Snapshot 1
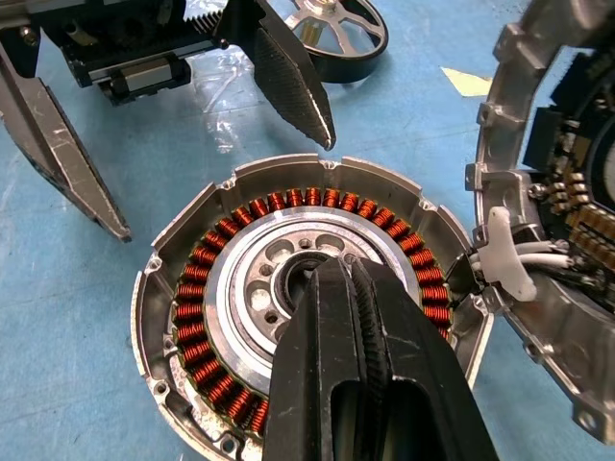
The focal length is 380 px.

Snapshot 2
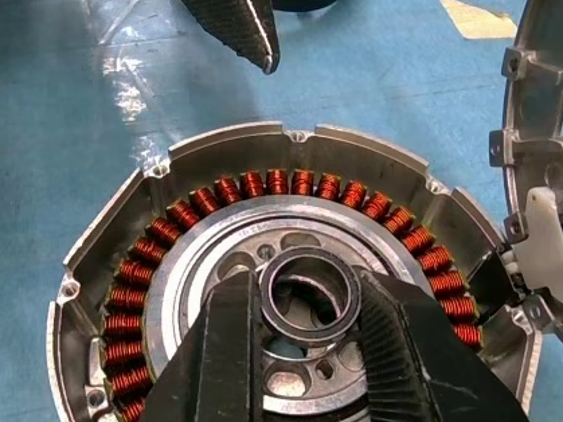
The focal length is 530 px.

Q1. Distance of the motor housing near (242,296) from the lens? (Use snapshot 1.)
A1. ~108 mm.

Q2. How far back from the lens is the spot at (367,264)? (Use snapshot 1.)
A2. ~93 mm.

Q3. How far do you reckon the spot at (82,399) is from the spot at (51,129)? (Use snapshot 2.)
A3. ~112 mm.

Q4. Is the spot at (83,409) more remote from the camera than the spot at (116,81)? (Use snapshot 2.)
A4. No.

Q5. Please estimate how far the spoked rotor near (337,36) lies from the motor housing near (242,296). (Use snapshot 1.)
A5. ~170 mm.

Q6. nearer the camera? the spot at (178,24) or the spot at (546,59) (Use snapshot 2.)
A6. The spot at (546,59).

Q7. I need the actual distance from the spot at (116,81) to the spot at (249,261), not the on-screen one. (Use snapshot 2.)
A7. ~113 mm.

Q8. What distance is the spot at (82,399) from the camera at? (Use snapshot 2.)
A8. ~100 mm.

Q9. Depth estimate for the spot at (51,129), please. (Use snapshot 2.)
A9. ~181 mm.

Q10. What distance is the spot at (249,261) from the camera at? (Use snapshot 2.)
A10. ~116 mm.

